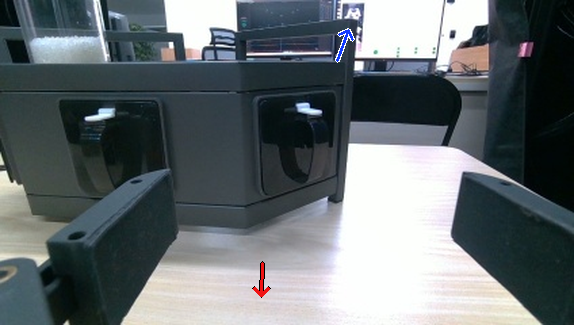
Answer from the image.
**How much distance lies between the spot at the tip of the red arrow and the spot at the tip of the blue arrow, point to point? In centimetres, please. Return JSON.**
{"answer_cm": 16.6}

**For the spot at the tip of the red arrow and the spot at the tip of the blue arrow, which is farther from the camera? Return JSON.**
{"answer": "spot at the tip of the blue arrow"}

